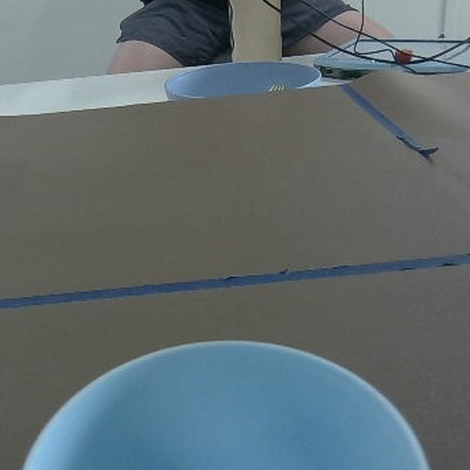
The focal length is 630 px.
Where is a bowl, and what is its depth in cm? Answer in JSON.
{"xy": [207, 433], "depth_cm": 16.1}
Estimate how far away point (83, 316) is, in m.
0.326
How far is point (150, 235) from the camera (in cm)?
40.4
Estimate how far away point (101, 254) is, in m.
0.387
